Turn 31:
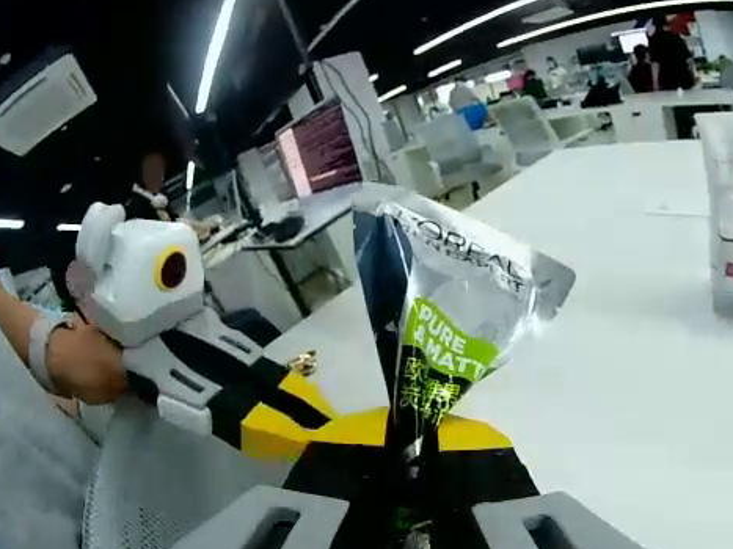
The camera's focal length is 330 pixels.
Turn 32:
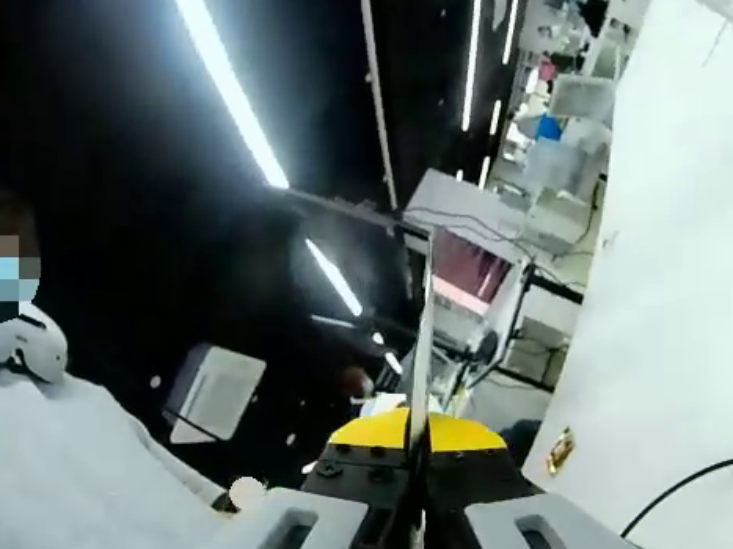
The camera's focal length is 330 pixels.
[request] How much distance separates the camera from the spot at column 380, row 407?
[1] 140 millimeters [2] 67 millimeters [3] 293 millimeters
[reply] [3] 293 millimeters
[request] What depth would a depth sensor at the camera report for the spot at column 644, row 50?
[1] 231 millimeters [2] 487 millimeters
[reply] [2] 487 millimeters
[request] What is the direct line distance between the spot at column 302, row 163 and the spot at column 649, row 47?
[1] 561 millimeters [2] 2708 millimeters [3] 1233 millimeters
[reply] [2] 2708 millimeters
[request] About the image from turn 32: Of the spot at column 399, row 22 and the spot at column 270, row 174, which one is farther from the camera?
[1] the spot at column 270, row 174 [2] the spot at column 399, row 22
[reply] [2] the spot at column 399, row 22
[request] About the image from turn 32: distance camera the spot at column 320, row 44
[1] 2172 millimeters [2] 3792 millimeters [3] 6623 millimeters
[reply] [1] 2172 millimeters
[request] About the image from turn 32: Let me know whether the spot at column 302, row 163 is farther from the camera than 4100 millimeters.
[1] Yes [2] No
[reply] [2] No
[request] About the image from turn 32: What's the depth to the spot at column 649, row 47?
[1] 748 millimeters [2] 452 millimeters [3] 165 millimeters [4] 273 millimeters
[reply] [2] 452 millimeters
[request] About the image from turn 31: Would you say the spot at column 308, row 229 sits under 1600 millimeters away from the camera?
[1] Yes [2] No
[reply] [1] Yes
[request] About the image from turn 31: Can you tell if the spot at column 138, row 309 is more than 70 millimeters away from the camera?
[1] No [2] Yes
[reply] [2] Yes
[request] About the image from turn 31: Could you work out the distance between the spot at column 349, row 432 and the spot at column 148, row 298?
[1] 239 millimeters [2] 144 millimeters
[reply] [2] 144 millimeters
